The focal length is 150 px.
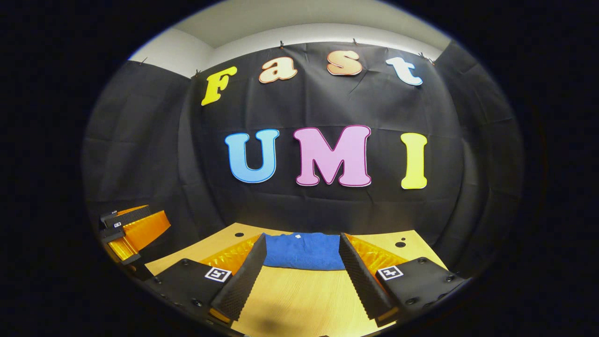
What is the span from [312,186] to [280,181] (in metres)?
0.17

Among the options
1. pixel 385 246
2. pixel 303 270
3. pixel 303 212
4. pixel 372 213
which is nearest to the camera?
pixel 303 270

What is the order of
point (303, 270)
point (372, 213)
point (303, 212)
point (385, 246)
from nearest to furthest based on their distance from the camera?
point (303, 270) → point (385, 246) → point (372, 213) → point (303, 212)

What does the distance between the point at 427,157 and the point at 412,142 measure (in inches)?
4.91

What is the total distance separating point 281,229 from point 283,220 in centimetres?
7.7

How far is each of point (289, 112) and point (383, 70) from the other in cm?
66.1

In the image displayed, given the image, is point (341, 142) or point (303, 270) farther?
point (341, 142)

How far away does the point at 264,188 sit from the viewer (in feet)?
2.60

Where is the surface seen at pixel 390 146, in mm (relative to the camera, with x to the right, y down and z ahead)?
(427, -141, 611)

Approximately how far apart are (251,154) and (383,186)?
0.70 metres

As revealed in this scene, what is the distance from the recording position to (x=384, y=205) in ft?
2.12

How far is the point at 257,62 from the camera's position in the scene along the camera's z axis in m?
0.75

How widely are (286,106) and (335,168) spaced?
45.0cm

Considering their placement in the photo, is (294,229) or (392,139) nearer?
(392,139)

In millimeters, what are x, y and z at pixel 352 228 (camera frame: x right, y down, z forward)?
(271, 335, 713)

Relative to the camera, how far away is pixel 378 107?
61.7 cm

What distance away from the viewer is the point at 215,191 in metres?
0.88

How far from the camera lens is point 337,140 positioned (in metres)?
0.67

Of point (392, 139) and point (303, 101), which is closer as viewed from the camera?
point (392, 139)

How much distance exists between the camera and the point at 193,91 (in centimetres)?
75.7

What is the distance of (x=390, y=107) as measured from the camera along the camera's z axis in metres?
0.60

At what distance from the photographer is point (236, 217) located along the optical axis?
888 millimetres

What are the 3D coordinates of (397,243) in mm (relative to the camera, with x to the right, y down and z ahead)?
(477, 396, 549)
